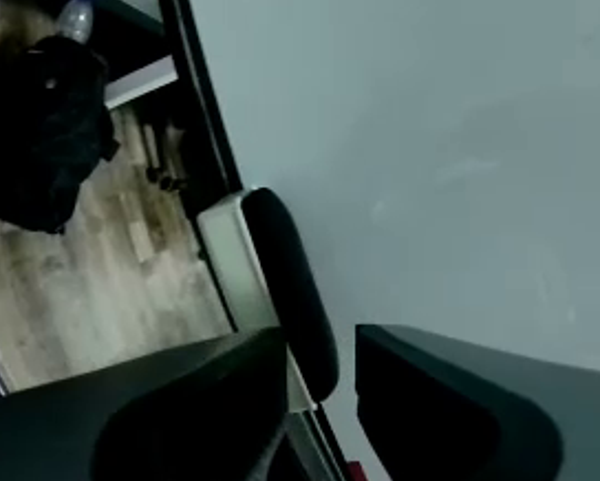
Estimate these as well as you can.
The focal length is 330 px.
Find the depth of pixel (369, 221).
About 169 mm.

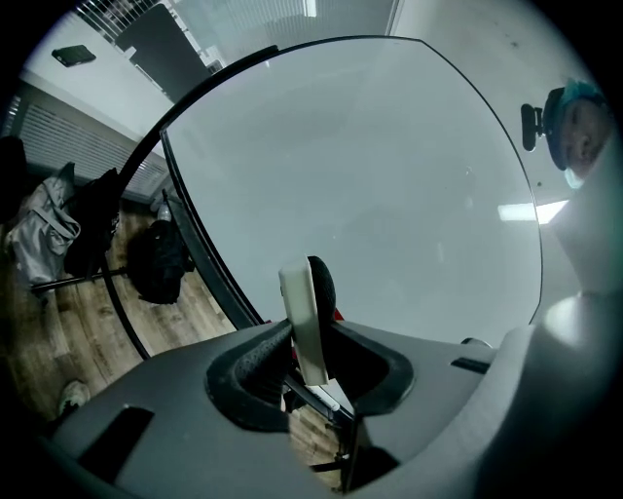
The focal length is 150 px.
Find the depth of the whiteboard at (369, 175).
About 172 mm.

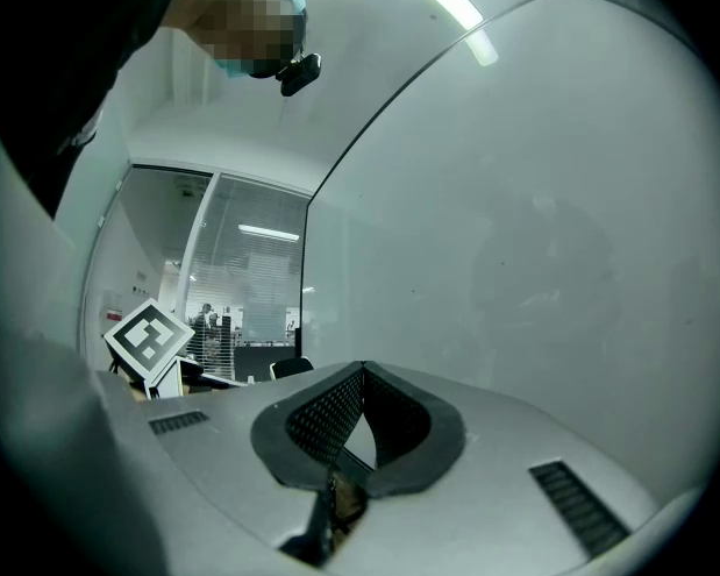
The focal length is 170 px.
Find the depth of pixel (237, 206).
About 1151 mm.

